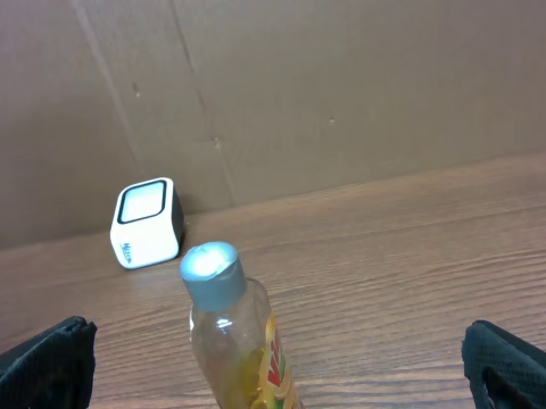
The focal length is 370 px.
### Looking from the camera, how much further away is the point at column 179, row 153 than the point at column 30, row 380?
(A) 56.5 centimeters
(B) 28.4 centimeters
(C) 14.3 centimeters
(D) 112.6 centimeters
(A) 56.5 centimeters

### From where this photo was taken, how far away is the point at column 48, row 85?
(A) 60.9 centimeters
(B) 129.4 centimeters
(C) 274.7 centimeters
(D) 583.4 centimeters
(A) 60.9 centimeters

### Estimate the distance from the camera to the point at column 531, row 191.
(A) 26.9 centimeters
(B) 82.1 centimeters
(C) 47.0 centimeters
(D) 15.4 centimeters
(C) 47.0 centimeters

